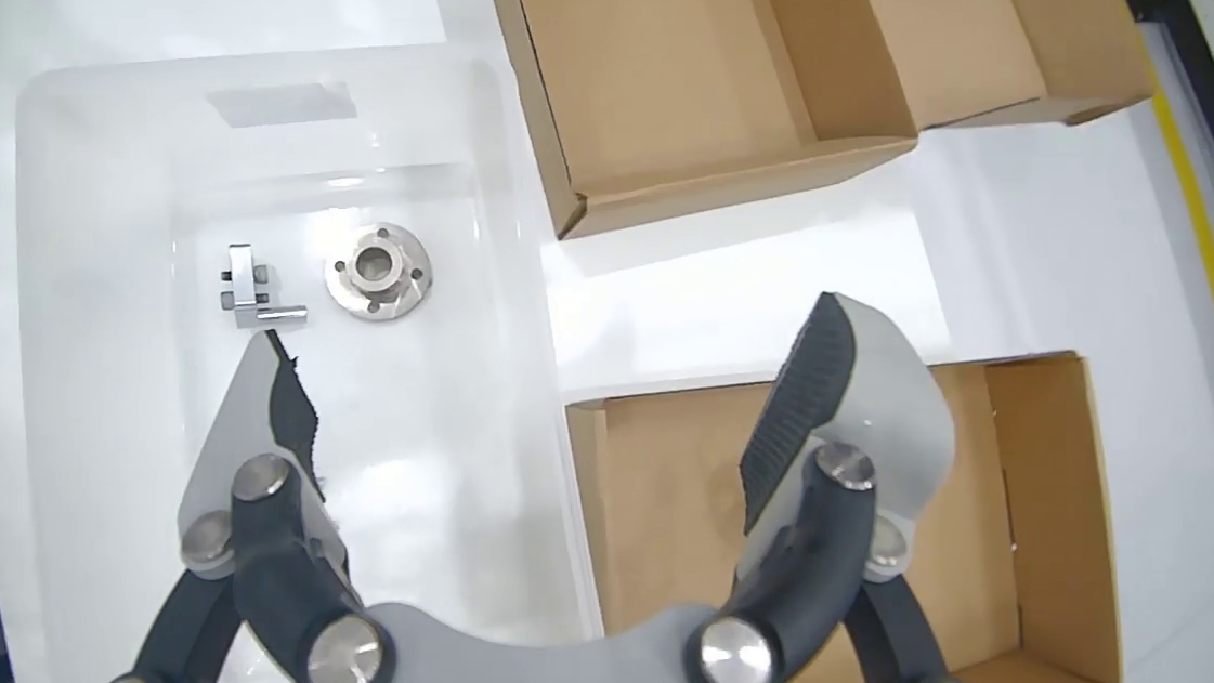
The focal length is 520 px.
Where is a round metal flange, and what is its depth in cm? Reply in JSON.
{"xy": [386, 276], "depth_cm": 27.8}
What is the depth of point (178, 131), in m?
0.249
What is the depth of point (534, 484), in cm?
29.4
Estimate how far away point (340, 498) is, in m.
0.274
